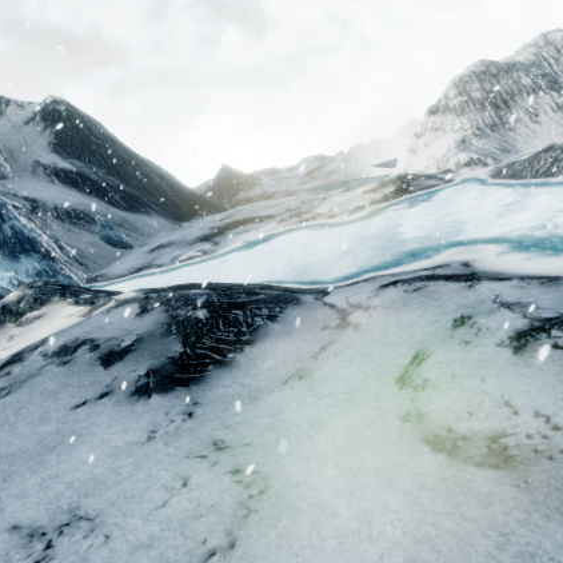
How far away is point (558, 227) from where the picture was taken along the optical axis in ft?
27.8

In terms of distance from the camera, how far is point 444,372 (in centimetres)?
385

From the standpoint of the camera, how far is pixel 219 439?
4237mm

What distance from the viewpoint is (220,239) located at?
19.1 m

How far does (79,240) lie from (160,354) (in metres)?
18.8

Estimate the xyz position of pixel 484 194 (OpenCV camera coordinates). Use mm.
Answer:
(7036, -3015, 13864)

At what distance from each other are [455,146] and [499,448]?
20180mm

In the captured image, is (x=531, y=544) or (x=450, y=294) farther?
(x=450, y=294)

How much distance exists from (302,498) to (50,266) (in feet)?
57.7

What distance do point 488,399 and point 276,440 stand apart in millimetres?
1890

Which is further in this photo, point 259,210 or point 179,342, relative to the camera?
point 259,210

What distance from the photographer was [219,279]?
1363cm

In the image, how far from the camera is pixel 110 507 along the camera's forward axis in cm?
371

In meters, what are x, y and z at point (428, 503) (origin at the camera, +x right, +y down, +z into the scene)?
(0.97, 1.45, 2.70)

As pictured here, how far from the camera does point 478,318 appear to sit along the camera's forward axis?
181 inches

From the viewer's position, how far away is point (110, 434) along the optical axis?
4.93 meters

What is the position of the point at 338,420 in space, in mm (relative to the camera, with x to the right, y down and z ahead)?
(538, 1279, 3904)

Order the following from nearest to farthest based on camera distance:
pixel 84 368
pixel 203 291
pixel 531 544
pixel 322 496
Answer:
pixel 531 544 < pixel 322 496 < pixel 84 368 < pixel 203 291

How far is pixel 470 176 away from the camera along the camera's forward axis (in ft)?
56.3

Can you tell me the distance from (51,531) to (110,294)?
27.5ft

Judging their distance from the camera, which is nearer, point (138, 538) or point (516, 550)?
point (516, 550)

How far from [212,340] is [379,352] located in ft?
8.64

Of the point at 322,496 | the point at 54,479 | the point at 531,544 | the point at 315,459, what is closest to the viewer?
the point at 531,544
